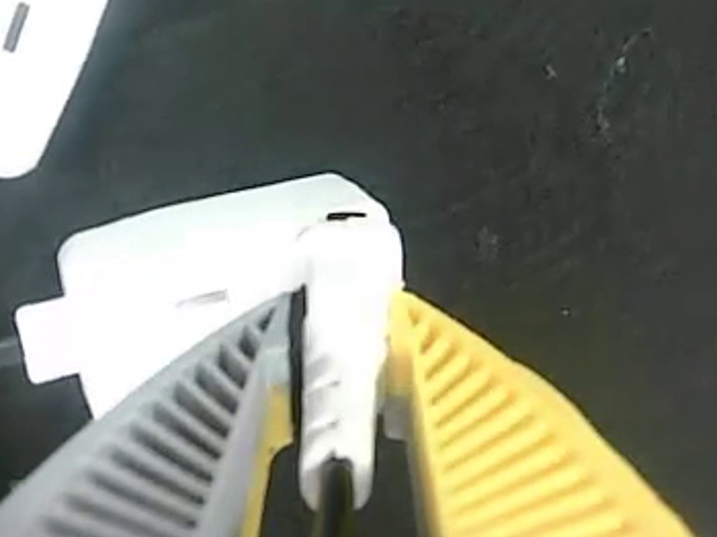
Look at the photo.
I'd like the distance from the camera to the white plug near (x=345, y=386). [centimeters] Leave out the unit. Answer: 11.7
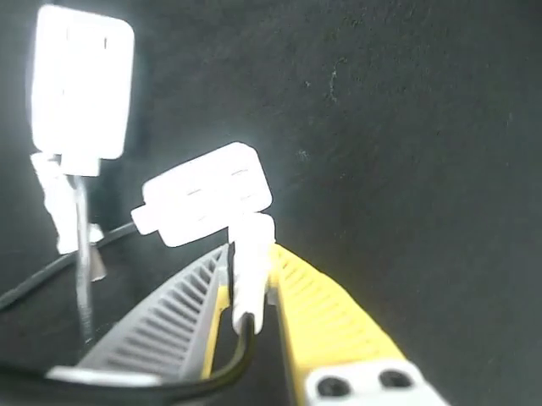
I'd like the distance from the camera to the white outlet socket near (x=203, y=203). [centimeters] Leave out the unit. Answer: 17.3
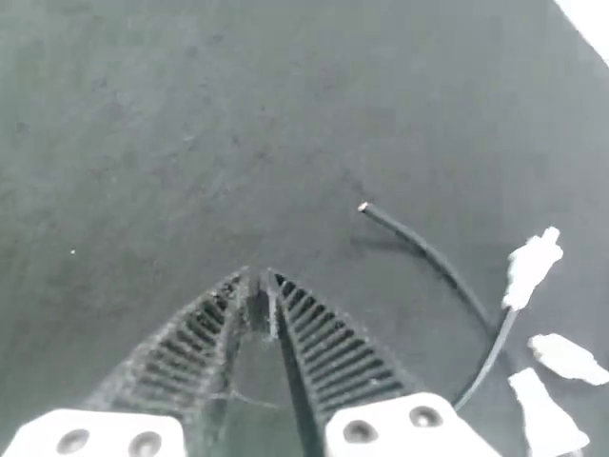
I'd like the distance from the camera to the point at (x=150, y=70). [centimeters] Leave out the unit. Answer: 19.3
